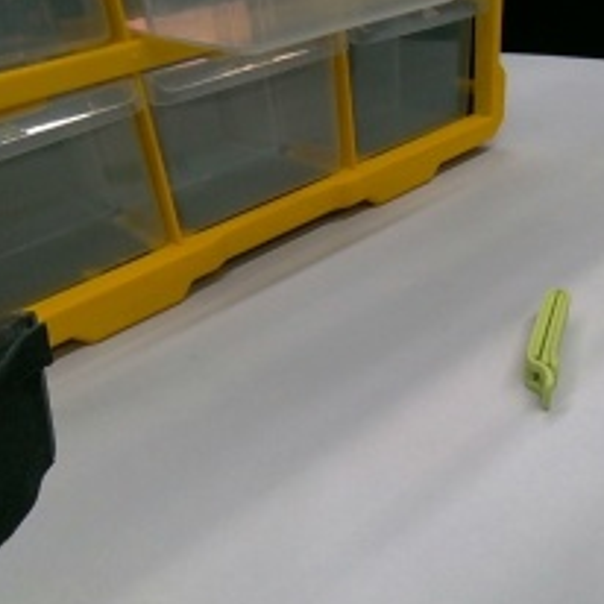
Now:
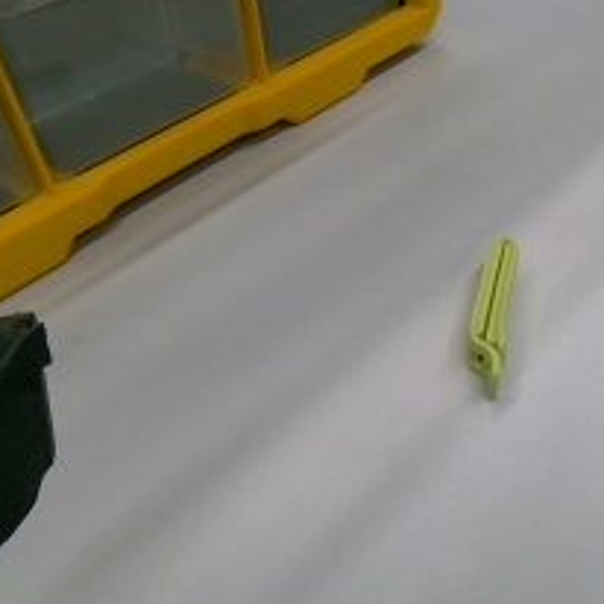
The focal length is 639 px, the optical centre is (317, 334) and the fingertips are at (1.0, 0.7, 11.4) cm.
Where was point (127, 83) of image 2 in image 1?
[243, 164]
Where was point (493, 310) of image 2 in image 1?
[547, 338]
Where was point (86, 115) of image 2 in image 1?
[203, 190]
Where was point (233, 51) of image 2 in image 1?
[328, 144]
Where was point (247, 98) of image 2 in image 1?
[339, 180]
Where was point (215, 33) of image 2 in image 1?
[312, 131]
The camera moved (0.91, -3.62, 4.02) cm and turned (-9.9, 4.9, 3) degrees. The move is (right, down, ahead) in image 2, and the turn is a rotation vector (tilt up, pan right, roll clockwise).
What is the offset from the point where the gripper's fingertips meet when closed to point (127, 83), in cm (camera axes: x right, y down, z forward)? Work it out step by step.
In image 1: (243, 164)
Lens distortion: small
Without the rotation = (243, 164) rotated by (9.9, -4.9, -3) degrees = (168, 41)
Parallax in y = 41 - 83 = -42 px
Pixels from centre = 41 - 334 = -293 px
Depth = (focal length × move down - pixels from centre × move ahead) / parallax = (639 × (-3.62) - (-293) × 4.02) / (-42) = (-2313.18 - (-1177.86)) / (-42) = -1135.32 / (-42) = 27.0 cm
Right of the camera = (x - centre x) × depth / focal length = (127 - 317) × 27.0 / 639 = -8.0 cm
Down from the camera = (y - centre y) × depth / focal length = (83 - 334) × 27.0 / 639 = -10.6 cm
Offset = (right, down, depth) - fingertips = (-8.0, -10.6, 27.0) - (1.0, 0.7, 11.4) = (-9.0, -11.3, 15.6) cm
Would the fingertips close on that exact spot? no
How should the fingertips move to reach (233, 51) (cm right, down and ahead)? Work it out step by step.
In image 1: (328, 144)
Lens distortion: small
Without the rotation = (328, 144) rotated by (9.9, -4.9, -3) degrees = (258, 16)
Parallax in y = 16 - 51 = -35 px
Pixels from centre = 16 - 334 = -318 px
Depth = (focal length × move down - pixels from centre × move ahead) / parallax = (639 × (-3.62) - (-318) × 4.02) / (-35) = (-2313.18 - (-1278.36)) / (-35) = -1034.82 / (-35) = 29.6 cm
Right of the camera = (x - centre x) × depth / focal length = (233 - 317) × 29.6 / 639 = -3.9 cm
Down from the camera = (y - centre y) × depth / focal length = (51 - 334) × 29.6 / 639 = -13.1 cm
Offset = (right, down, depth) - fingertips = (-3.9, -13.1, 29.6) - (1.0, 0.7, 11.4) = (-4.9, -13.8, 18.2) cm
Would the fingertips close on that exact spot? no
